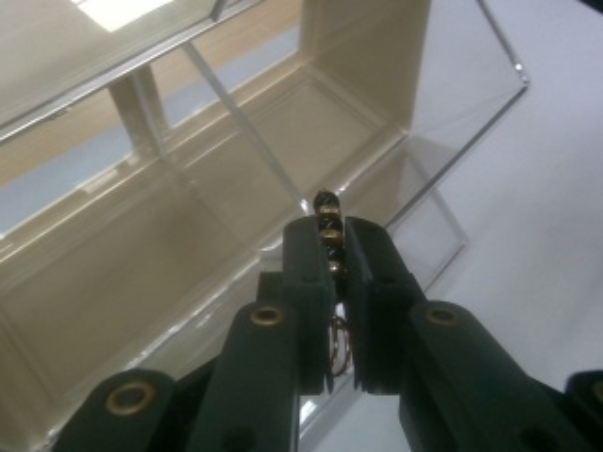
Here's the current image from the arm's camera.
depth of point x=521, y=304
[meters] 0.36
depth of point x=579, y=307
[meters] 0.37
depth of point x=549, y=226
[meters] 0.40
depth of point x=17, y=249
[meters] 0.20
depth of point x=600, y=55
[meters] 0.52
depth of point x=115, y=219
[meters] 0.22
